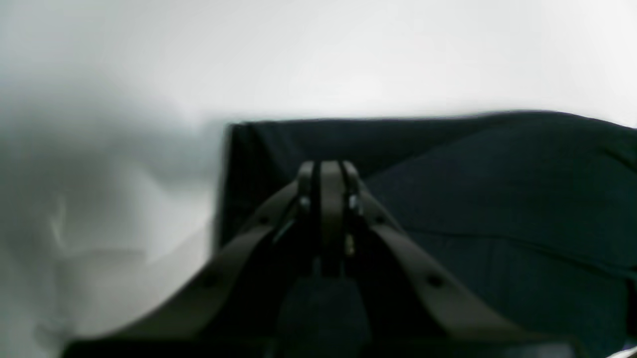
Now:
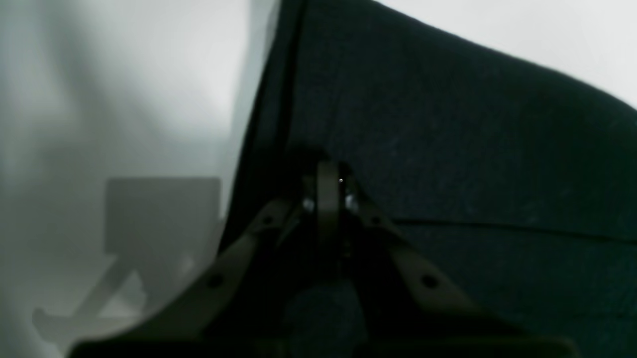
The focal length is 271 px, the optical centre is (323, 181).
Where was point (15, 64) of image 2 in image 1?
[98, 108]
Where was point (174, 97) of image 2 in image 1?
[199, 117]
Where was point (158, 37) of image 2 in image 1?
[186, 86]
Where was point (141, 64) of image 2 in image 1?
[178, 101]
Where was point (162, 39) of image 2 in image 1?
[189, 86]
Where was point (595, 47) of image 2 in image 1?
[421, 70]
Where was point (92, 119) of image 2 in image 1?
[149, 135]
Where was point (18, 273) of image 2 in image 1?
[100, 239]
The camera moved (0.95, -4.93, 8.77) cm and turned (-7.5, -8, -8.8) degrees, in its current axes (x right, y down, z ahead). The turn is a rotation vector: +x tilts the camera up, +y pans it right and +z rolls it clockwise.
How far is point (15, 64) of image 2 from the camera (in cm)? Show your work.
In image 1: (98, 108)
Lens distortion: too large to triangulate
Depth ≈ 10.9 cm
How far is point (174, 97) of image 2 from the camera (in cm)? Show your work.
In image 1: (199, 117)
Lens distortion: small
Corrected for the turn = (199, 117) rotated by (7.5, 8, 8.8) degrees = (252, 67)
Disparity in x = 252 − 174 = 78 px
Pixels from centre = 252 − 323 = -71 px
Depth = (focal length × move right − pixels from centre × move ahead) / disparity = (271 × 0.95 − (-71) × 8.77) / 78 = (257.45 − (-622.67)) / 78 = 880.12 / 78 = 11.3 cm
